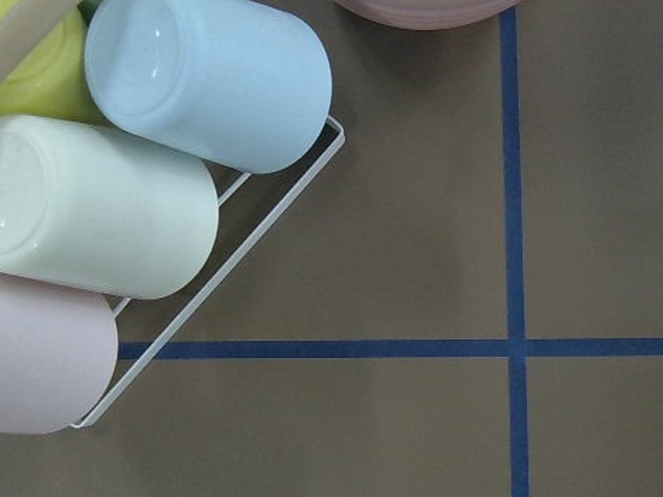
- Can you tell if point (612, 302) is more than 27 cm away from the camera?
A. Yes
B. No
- A. Yes
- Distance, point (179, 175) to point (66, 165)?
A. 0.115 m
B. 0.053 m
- B. 0.053 m
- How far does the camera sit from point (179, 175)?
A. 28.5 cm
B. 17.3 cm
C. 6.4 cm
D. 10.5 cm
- A. 28.5 cm
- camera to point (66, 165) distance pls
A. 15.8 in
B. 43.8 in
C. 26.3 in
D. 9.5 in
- D. 9.5 in
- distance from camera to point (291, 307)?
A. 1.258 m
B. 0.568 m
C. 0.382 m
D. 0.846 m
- C. 0.382 m
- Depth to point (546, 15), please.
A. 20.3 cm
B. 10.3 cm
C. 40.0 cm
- C. 40.0 cm
